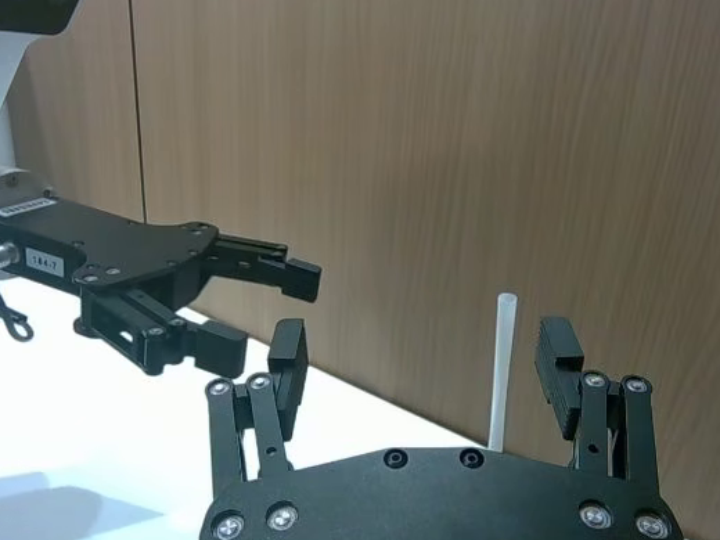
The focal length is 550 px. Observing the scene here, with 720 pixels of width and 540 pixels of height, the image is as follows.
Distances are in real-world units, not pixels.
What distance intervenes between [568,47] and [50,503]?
48.8 cm

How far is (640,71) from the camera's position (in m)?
0.331

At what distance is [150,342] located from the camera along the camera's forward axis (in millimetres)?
198

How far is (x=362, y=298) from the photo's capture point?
0.512m

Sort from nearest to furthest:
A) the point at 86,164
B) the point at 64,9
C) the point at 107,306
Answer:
the point at 107,306
the point at 64,9
the point at 86,164

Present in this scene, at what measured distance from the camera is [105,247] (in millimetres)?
249

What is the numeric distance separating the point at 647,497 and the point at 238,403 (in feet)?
0.341

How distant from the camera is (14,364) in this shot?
1.893ft

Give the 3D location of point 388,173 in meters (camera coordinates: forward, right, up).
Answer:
(0.462, 0.024, 0.082)

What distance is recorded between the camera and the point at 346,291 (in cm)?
52.3

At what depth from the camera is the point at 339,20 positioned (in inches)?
18.28

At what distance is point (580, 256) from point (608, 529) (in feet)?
0.966

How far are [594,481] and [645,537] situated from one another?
1.5 centimetres

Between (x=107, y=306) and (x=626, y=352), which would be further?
(x=626, y=352)

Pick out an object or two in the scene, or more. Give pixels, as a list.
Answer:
- straw (500, 370)

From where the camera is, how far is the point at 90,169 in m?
0.792

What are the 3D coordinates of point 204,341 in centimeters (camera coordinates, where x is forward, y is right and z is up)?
(20.8, -5.8, -2.7)

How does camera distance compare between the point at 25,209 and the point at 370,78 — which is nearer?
the point at 25,209
